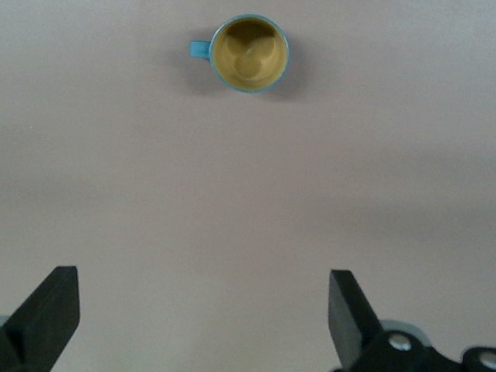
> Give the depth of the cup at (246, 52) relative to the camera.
roughly 53.9 cm
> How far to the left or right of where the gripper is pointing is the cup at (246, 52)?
right: 2.8 cm
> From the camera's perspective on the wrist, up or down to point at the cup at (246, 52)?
up
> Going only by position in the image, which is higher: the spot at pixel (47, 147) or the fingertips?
the spot at pixel (47, 147)
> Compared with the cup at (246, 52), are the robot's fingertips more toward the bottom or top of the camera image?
bottom
